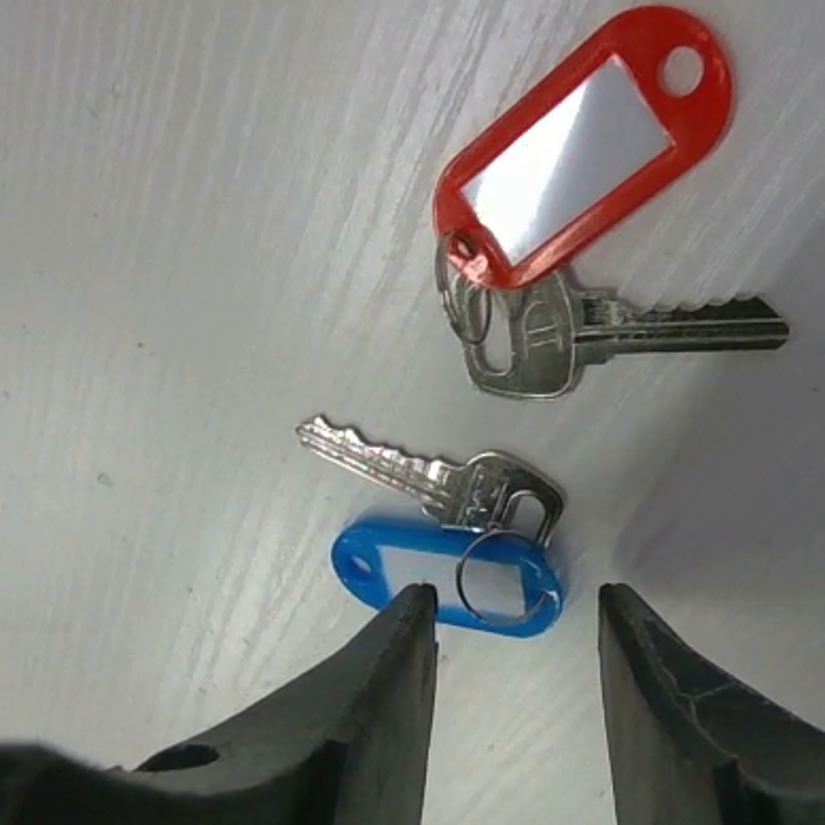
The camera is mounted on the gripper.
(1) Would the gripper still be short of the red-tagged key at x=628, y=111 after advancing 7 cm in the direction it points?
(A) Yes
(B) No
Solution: (B) No
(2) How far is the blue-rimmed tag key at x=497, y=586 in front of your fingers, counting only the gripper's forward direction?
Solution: 0.010 m
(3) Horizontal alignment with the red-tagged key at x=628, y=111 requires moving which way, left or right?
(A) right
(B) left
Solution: (A) right
